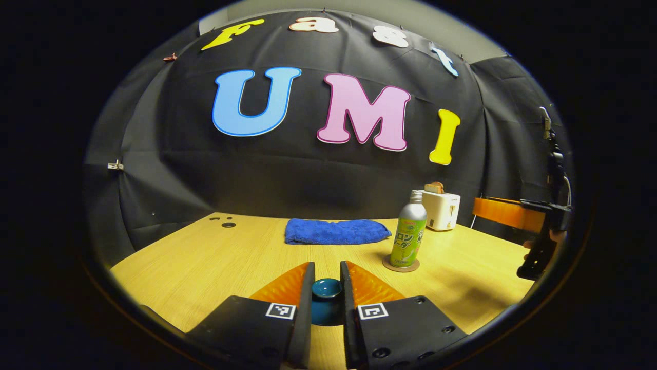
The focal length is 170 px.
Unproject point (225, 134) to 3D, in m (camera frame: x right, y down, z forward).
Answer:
(-0.374, -0.230, 0.482)

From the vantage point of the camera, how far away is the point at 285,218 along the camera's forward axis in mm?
658

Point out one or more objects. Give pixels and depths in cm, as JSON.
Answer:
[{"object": "folded blue towel", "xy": [336, 231], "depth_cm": 50.5}, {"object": "green label", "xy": [408, 229], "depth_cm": 30.2}, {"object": "small round brown coaster", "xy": [402, 270], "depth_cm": 30.6}, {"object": "dark teal round teacup lid", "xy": [326, 289], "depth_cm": 10.5}, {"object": "light wooden table", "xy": [205, 257], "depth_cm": 28.3}]

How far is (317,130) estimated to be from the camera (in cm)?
54.7

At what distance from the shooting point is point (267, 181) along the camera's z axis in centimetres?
58.2

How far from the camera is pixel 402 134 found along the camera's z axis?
0.59 metres

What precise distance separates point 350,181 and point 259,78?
57.9 cm

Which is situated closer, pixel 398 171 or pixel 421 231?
pixel 421 231

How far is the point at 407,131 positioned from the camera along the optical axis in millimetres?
591

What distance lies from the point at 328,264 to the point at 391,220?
0.45 m

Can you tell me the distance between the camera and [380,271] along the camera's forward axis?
0.31 meters

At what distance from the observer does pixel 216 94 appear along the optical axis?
407mm

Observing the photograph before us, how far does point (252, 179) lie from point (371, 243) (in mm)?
489

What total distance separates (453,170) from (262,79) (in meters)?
0.97

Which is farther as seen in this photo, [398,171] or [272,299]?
[398,171]

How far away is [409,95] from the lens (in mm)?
542

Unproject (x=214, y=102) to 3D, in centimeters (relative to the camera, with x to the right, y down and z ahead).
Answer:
(-42.2, -37.3, 41.6)
